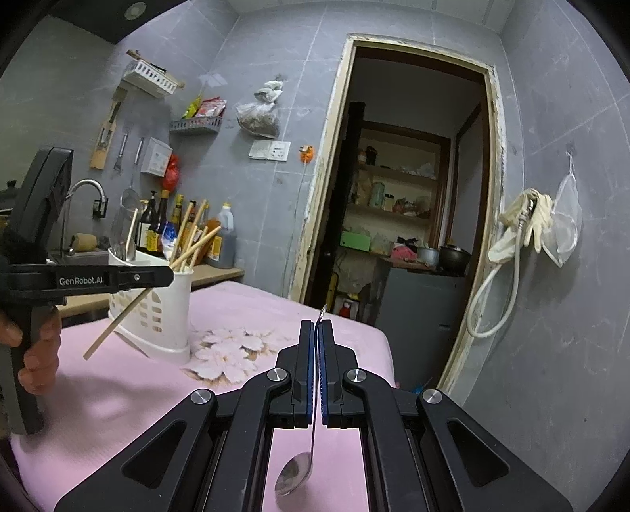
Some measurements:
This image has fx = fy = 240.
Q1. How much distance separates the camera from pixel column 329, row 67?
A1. 858 mm

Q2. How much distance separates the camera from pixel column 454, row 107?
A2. 1548 mm

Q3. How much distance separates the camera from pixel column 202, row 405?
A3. 59 mm

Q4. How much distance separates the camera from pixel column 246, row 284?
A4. 968 mm

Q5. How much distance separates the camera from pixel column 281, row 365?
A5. 85 mm

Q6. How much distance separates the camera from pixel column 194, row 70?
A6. 894 mm

